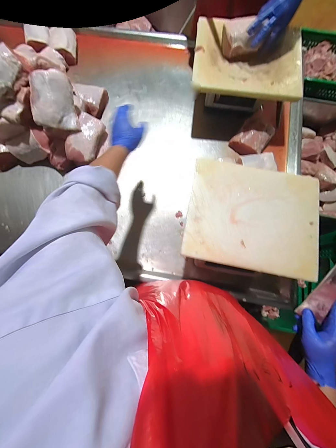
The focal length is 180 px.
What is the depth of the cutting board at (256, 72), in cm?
63.5
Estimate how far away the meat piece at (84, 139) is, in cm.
65.9
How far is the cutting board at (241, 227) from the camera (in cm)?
50.8
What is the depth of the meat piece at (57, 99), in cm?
60.5
